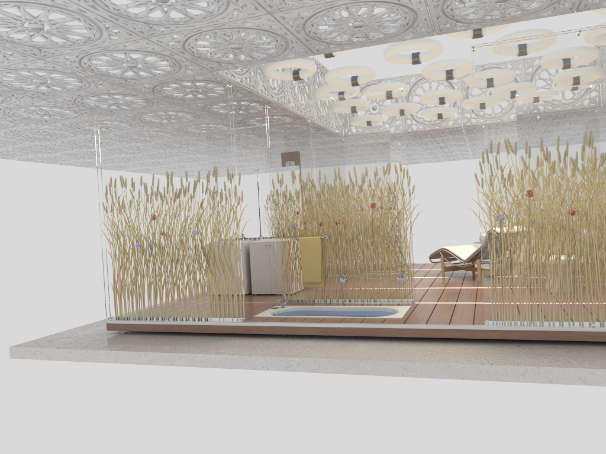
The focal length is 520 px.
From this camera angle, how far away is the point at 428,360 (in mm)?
4446

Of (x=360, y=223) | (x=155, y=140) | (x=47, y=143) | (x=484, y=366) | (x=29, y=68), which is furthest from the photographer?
(x=47, y=143)

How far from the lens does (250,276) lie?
7.96 m

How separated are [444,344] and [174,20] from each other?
375cm

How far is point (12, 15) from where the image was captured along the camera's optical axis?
4.07m

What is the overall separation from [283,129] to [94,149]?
5.87 meters

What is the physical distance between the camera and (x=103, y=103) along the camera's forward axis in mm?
6209

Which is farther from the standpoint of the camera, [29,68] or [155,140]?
[155,140]

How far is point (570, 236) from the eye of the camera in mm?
4619

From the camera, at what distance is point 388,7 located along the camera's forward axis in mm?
4320

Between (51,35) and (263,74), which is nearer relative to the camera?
(51,35)

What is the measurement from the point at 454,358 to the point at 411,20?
117 inches

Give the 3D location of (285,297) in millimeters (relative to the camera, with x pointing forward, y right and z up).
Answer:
(6462, -215, -863)

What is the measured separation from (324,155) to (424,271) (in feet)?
13.1

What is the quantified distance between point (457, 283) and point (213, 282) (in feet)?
12.8

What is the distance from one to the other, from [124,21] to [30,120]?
14.4ft

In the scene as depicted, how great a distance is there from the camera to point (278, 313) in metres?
6.43

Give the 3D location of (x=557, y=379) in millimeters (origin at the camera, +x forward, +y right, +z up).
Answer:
(4073, 1977, -1183)

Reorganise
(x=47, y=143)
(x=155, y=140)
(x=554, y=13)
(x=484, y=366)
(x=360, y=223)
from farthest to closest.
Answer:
(x=47, y=143)
(x=360, y=223)
(x=155, y=140)
(x=554, y=13)
(x=484, y=366)

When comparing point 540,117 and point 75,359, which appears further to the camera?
point 75,359

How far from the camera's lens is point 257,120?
28.9 ft

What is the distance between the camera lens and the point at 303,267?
263 inches

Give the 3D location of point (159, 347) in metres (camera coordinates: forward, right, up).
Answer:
(5.50, -1.51, -1.26)
